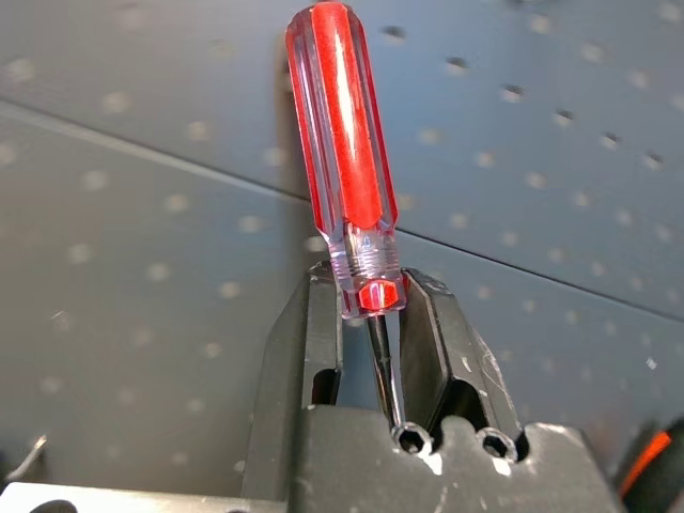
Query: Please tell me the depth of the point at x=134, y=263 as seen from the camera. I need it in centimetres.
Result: The point at x=134, y=263 sits about 14.1 cm away.
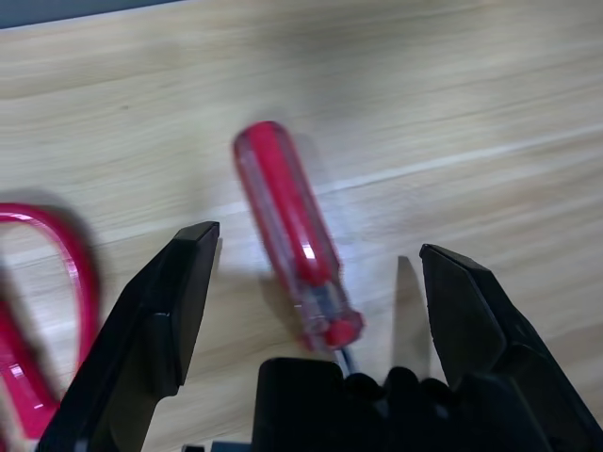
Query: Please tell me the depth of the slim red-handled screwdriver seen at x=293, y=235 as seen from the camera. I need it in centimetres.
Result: The slim red-handled screwdriver seen at x=293, y=235 sits about 12.5 cm away.
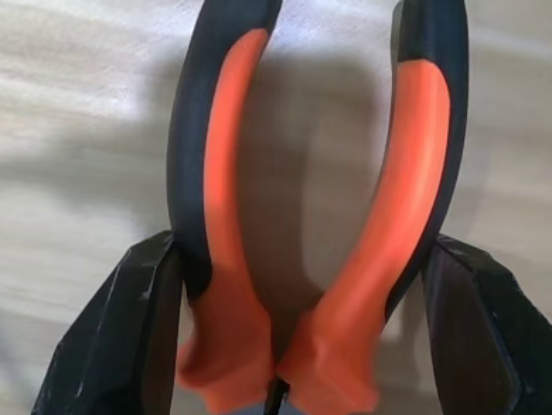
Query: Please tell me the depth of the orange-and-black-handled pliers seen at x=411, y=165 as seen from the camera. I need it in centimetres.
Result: The orange-and-black-handled pliers seen at x=411, y=165 sits about 10.7 cm away.
